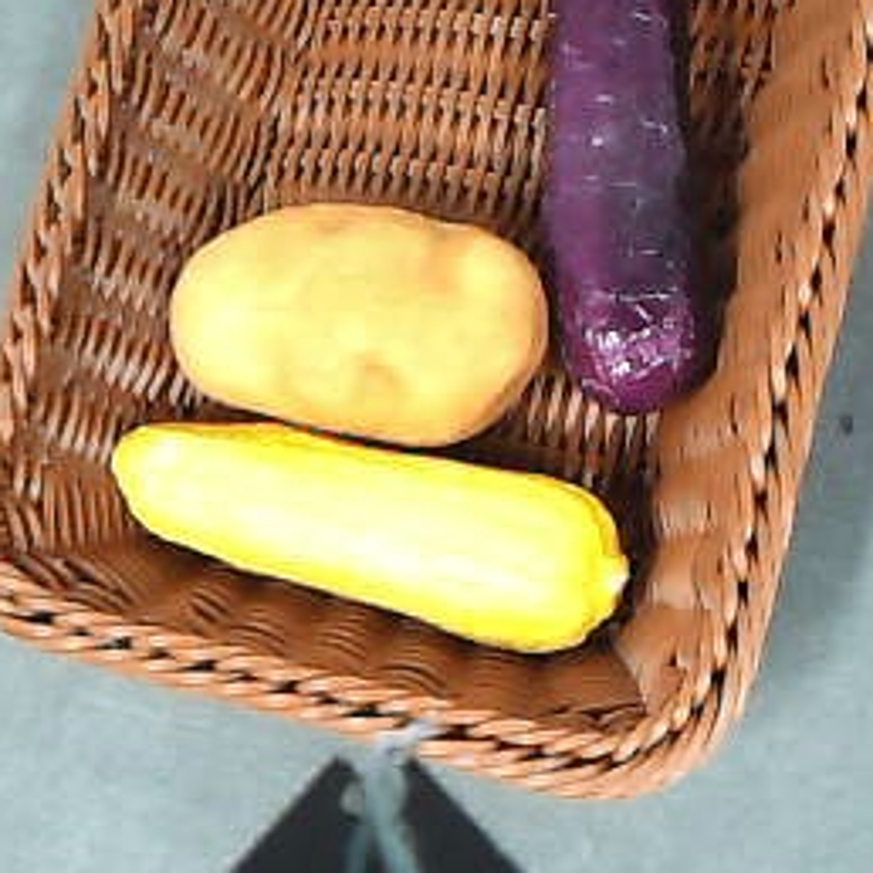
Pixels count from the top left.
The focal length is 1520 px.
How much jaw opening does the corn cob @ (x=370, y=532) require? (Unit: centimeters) 3.7
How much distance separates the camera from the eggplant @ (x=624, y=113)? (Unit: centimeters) 36.5
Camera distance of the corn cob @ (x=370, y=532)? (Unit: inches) 14.1
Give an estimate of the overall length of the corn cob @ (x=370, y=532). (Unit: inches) 5.0
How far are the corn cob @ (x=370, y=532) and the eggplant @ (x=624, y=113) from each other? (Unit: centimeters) 11.7
